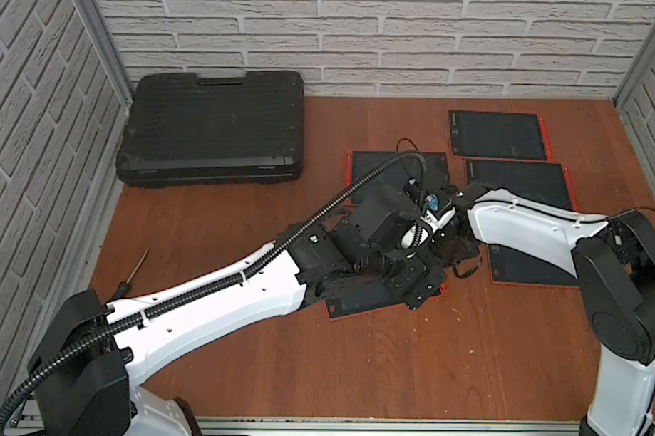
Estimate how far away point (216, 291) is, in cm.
47.4
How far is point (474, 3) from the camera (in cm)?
107.7
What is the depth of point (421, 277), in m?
0.666
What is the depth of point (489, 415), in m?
0.808
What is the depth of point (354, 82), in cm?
123.7
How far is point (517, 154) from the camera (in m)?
1.133
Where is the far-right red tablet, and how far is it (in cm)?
(499, 135), 116.1 cm
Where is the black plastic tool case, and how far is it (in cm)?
(179, 128), 106.9 cm
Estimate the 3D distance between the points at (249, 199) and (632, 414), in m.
0.730
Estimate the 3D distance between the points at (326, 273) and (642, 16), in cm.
94.9
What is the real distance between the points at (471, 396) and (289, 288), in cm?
47.7
